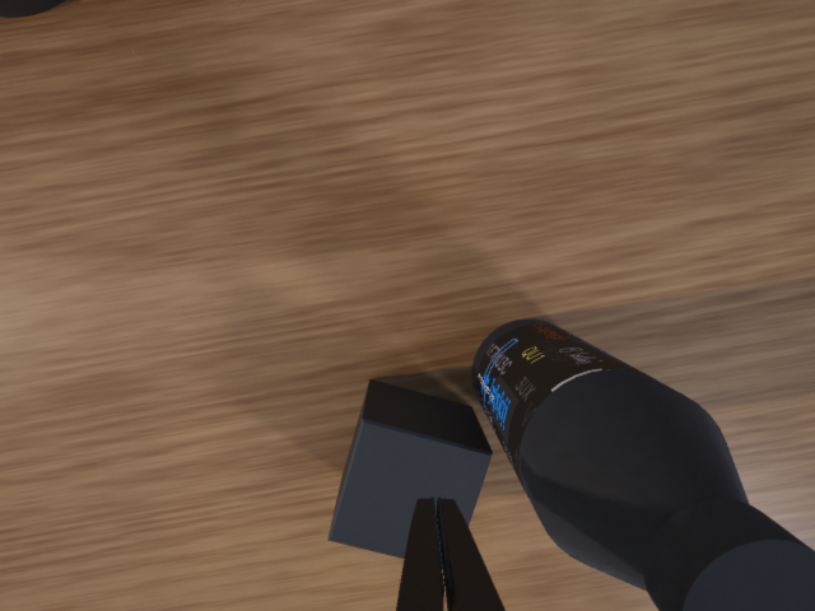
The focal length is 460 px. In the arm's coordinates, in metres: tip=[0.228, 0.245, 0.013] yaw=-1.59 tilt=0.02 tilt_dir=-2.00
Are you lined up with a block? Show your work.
Block: at (406, 466)
Going straight down, the gripper lands at: (417, 382)
Error right in the picture ≈ -0.006 m
Error up in the picture ≈ -0.017 m
Picture right, in the arm's axes = (cos(yaw), sin(yaw)) = (cos(-1.59), sin(-1.59)) = (-0.019, -1.000)
Picture up, in the arm's axes = (-sin(yaw), cos(yaw)) = (1.000, -0.019)
Move = error right * picture right + error up * picture up = -0.006 * (-0.019, -1.000) + (-0.017) * (1.000, -0.019) = (-0.017, 0.006) m
New position = tip + move = (0.228, 0.245) + (-0.017, 0.006) = (0.211, 0.251) m
Length of the move = sqrt((-0.017)^2 + 0.006^2) = 0.018 m
Lined up (within 0.02 m)? 0.018 < 0.02, so yes
